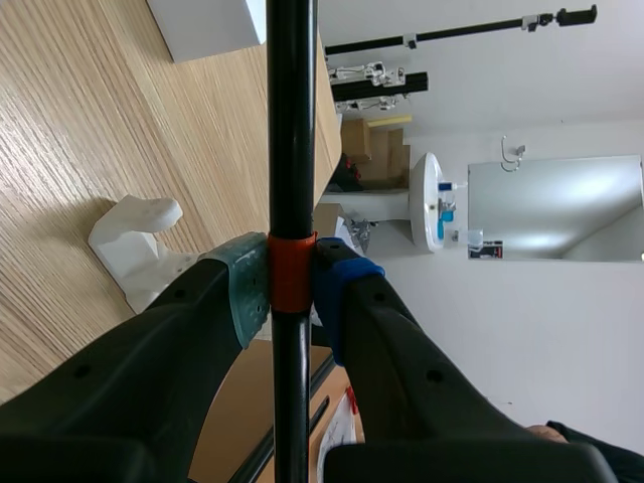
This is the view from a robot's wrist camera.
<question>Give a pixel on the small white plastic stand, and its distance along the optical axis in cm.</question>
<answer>(135, 242), 24.0cm</answer>
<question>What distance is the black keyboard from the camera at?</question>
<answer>The camera can't see the black keyboard from here.</answer>
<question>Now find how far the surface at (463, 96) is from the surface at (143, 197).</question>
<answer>207.8cm</answer>
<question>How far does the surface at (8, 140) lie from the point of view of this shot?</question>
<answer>19.5cm</answer>
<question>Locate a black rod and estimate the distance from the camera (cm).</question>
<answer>(291, 151), 9.7cm</answer>
